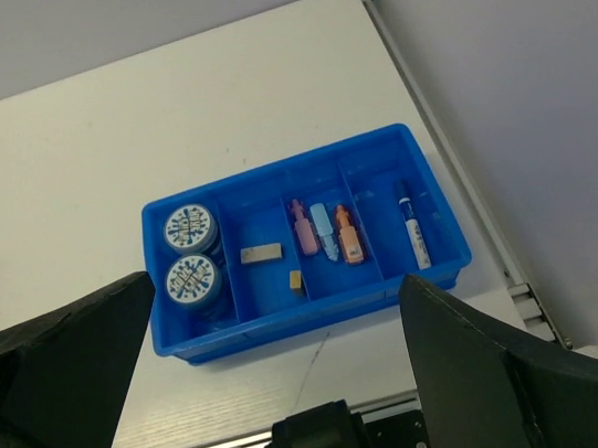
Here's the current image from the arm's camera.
Which object, the tan block at 294,280 or point 539,402, has more distance to the camera?
[A] the tan block at 294,280
[B] point 539,402
Answer: A
Estimate the camera's range to the blue-capped pen at 410,224.
[A] 92 cm
[B] 54 cm
[C] 155 cm
[D] 261 cm
Answer: B
Based on this photo, what's the distance between the grey block at 261,254 and the tan block at 294,280?
[A] 3 cm
[B] 15 cm
[C] 7 cm
Answer: C
How far off is the grey block at 261,254 from whoever took this picture?
[A] 56 cm
[B] 26 cm
Answer: A
Report the point-to-point distance between point 126,120 and point 553,65.
[A] 121 cm
[B] 233 cm
[C] 448 cm
[D] 63 cm
Answer: D
Need to know if point 553,65 is further from the camera than point 126,120.
[A] Yes
[B] No
Answer: B
